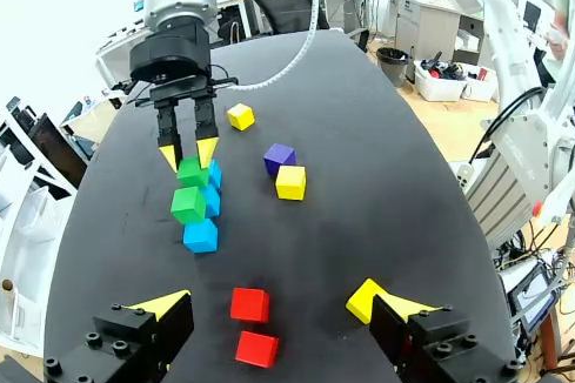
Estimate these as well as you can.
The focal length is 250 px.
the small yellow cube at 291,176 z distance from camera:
292 millimetres
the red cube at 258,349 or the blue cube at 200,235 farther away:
the blue cube
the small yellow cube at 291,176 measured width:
34 millimetres
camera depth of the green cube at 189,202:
255 millimetres
